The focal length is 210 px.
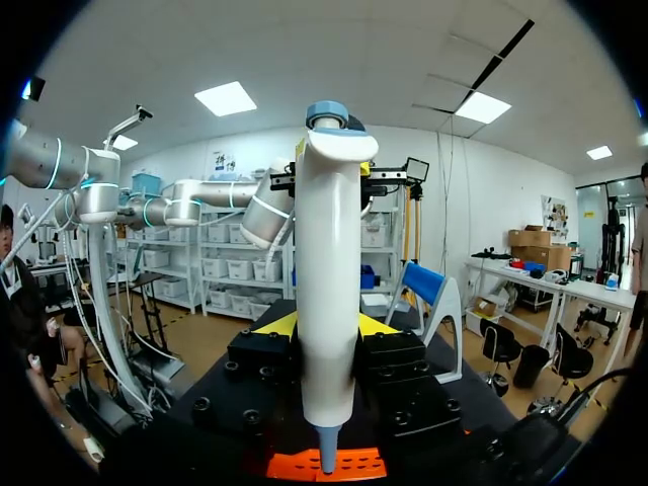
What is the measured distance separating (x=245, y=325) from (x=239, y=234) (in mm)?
1076

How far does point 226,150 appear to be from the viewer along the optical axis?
110.93 inches

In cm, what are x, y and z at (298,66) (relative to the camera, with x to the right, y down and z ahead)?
(-28.0, -158.9, 151.1)

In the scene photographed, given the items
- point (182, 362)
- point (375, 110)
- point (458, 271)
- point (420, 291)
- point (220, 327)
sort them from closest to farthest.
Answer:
point (420, 291)
point (182, 362)
point (220, 327)
point (375, 110)
point (458, 271)

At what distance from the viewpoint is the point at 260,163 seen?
9.128ft

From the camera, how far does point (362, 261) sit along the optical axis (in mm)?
2697

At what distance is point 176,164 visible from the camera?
9.470 feet

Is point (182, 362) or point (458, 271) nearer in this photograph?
point (182, 362)

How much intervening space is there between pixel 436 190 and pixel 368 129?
1.28m

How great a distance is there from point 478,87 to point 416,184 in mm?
1377

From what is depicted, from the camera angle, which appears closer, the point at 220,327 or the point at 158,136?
the point at 220,327

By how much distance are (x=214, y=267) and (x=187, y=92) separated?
2121 millimetres

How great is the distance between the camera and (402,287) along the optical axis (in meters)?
0.65

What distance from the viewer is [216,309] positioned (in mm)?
2337

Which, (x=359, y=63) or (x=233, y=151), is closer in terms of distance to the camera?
(x=359, y=63)

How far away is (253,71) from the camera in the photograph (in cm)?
151.4

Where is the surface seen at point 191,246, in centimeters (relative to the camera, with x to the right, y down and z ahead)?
(-197.3, 14.0, 264.3)

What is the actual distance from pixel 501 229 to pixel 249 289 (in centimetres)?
386.3

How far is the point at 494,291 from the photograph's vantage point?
2.53 meters

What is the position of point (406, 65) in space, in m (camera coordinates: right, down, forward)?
(0.715, -1.566, 1.382)

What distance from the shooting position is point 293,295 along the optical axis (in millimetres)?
2241

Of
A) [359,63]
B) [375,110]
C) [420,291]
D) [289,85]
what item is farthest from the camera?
[375,110]

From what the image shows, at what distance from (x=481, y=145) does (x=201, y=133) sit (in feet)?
14.61
